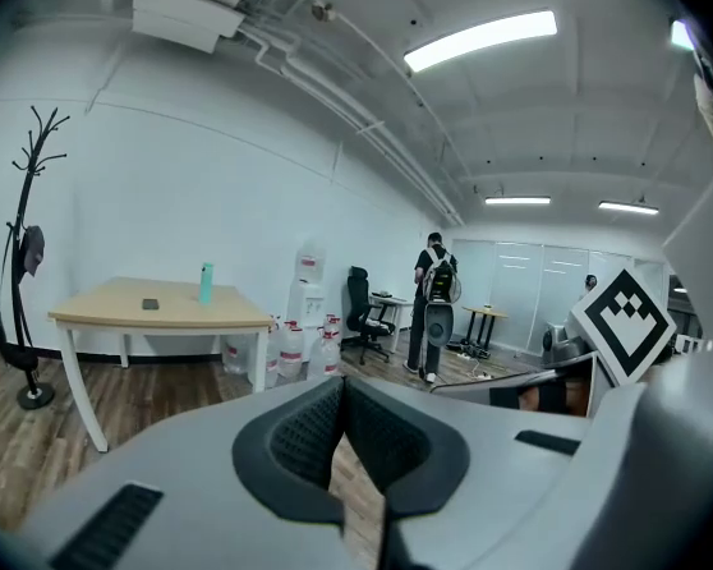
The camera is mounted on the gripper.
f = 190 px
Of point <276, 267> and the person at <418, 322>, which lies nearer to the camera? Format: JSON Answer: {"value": "point <276, 267>"}
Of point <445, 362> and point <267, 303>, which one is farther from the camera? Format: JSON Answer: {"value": "point <445, 362>"}
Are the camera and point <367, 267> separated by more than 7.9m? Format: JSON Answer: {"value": false}
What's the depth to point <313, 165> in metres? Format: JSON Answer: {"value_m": 2.36}
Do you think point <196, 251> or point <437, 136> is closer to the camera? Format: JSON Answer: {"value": "point <196, 251>"}
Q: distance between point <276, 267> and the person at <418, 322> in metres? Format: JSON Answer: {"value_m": 2.00}
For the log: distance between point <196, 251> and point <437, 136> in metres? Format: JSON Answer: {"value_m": 4.94}
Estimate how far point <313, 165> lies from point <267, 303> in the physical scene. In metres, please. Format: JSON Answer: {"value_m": 1.92}
